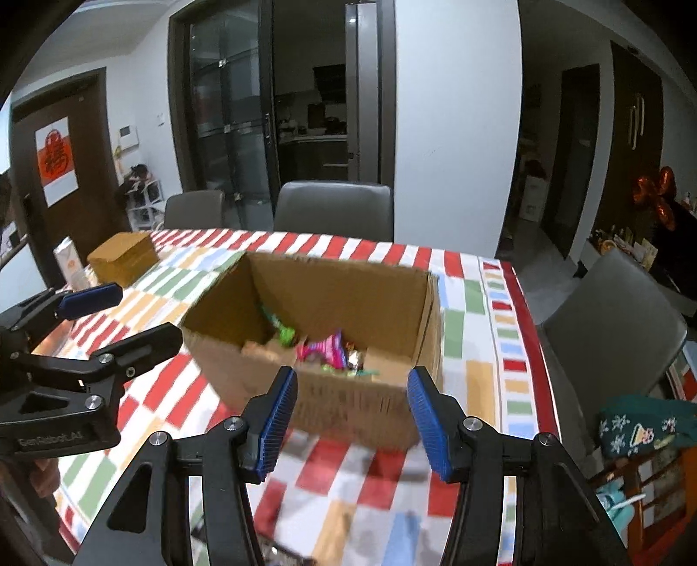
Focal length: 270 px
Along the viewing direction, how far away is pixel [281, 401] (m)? 0.094 meters
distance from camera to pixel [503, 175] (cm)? 105.9 centimeters
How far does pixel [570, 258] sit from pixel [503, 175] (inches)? 68.0 inches
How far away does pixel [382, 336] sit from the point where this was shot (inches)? 13.8 inches
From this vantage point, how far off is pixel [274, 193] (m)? 1.587 meters
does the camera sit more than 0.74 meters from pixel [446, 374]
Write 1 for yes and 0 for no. 0
